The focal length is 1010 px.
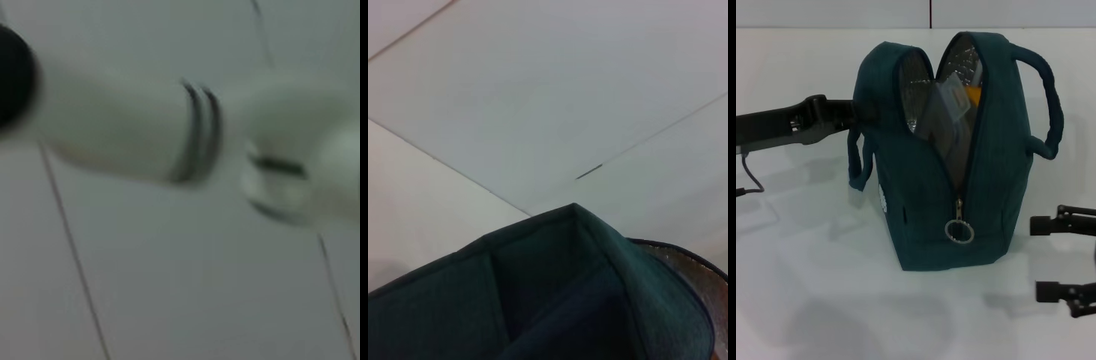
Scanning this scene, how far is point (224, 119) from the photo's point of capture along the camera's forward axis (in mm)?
543

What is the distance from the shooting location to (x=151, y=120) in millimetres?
529

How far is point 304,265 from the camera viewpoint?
1.421 m

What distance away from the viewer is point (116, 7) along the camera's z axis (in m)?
1.337

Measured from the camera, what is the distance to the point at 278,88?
0.552 m

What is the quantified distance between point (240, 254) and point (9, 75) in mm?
968

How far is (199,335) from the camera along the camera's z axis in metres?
1.481

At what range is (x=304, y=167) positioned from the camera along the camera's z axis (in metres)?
0.549

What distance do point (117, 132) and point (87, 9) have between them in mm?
849

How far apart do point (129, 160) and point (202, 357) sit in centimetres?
99.4

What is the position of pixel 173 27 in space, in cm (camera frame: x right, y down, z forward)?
(-0.8, -20.0, 132.8)

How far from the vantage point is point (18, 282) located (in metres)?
1.490

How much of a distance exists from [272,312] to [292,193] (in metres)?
0.909

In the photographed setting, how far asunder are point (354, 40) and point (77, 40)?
36.6 centimetres

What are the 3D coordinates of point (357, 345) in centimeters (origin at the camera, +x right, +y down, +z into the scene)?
(25.9, 24.4, 146.7)

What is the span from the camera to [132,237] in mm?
1455

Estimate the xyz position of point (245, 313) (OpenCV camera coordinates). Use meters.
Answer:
(0.095, 0.194, 1.457)

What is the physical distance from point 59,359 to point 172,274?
0.705ft
